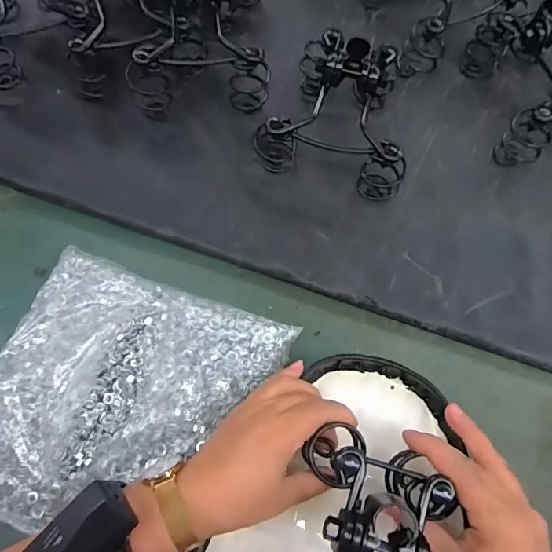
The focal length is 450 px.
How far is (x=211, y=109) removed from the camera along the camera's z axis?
0.532 metres

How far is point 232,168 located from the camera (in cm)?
51.0

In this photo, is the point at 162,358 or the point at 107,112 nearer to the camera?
the point at 162,358

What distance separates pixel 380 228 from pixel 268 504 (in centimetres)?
30.3

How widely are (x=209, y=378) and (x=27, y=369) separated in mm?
167

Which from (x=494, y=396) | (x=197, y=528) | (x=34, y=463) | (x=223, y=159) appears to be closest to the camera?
(x=197, y=528)

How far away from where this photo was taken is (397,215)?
1.615ft

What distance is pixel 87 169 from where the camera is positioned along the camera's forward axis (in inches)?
19.11

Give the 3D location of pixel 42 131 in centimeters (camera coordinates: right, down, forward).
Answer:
(-26.3, -16.1, 51.0)

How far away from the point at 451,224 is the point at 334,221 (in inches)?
4.88

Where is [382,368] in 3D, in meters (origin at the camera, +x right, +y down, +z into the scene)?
(0.091, 0.080, 0.385)

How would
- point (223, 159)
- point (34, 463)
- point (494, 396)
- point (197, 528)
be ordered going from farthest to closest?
1. point (223, 159)
2. point (494, 396)
3. point (34, 463)
4. point (197, 528)

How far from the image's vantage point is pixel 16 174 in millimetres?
483

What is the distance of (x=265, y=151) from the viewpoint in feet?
1.678

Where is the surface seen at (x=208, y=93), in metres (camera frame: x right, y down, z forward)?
(-0.079, -0.210, 0.538)

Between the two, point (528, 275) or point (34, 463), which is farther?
point (528, 275)

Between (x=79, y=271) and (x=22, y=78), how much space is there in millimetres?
258

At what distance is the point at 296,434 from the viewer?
30.1cm

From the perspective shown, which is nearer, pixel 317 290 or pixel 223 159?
pixel 317 290

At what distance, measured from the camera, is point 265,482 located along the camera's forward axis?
0.949 ft

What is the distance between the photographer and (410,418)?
375mm

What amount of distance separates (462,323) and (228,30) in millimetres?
447

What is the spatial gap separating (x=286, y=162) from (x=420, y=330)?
0.753 feet
